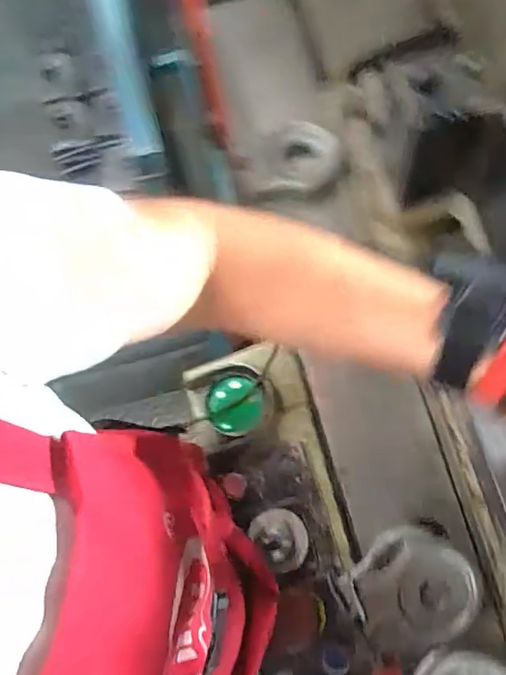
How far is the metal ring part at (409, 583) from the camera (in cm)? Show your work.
Endpoints: (379, 533), (446, 643)
Actual size ≈ 12.5 cm
Size in pixels = √((446 − 379)² + (643 − 533)²) = 129 px
Focal length ≈ 550 px
Distance from the camera = focal length × actual size / size in pixels = 550 × 12.5 / 129 = 53.3 cm
